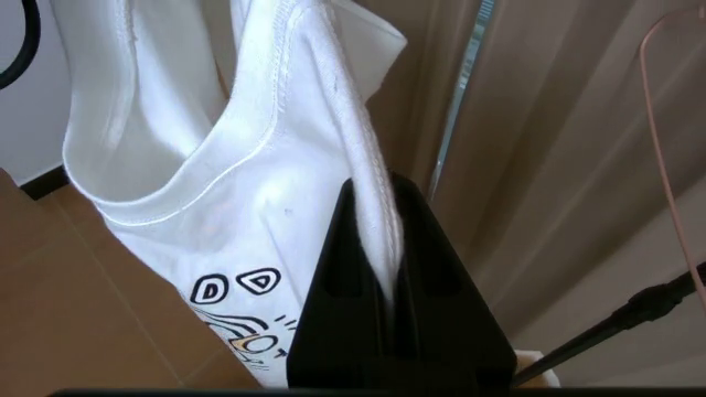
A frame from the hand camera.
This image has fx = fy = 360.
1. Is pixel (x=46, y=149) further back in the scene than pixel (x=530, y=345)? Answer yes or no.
Yes
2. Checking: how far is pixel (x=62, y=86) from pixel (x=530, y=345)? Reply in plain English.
Around 1.855 m, point to point.
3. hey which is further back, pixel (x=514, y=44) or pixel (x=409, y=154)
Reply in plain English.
Pixel (x=409, y=154) is deeper.
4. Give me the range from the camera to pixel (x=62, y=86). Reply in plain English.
Close to 1.286 m.
